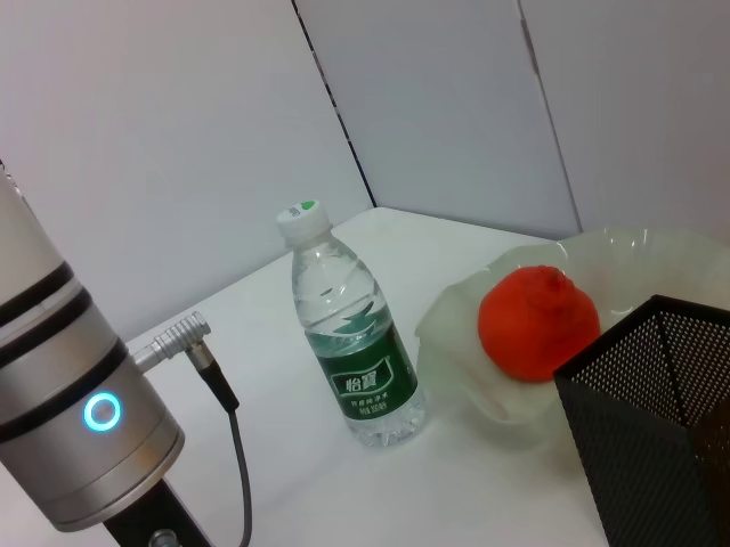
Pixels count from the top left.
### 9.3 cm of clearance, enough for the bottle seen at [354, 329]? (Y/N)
Y

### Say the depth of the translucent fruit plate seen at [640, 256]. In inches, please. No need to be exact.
Approximately 20 in.

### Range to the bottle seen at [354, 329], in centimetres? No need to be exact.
45 cm.

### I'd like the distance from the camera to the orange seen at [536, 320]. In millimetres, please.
Approximately 470 mm.

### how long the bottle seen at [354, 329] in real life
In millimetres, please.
Somewhere around 178 mm.

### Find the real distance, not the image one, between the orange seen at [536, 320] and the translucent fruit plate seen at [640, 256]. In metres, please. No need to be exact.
It comes to 0.11 m.

